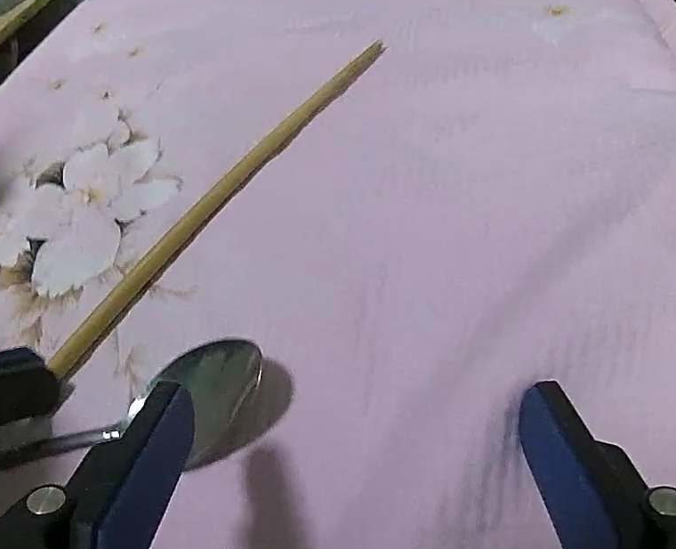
The camera sees the slippery steel spoon @ (214,391) at a depth of 143 millimetres.
The camera sees the spot at (346,346) at a depth of 161 millimetres.
The estimated depth of the spot at (543,80) from the camera is 218 millimetres.
The distance from the camera to the spot at (283,62) comes out to 276 millimetres.
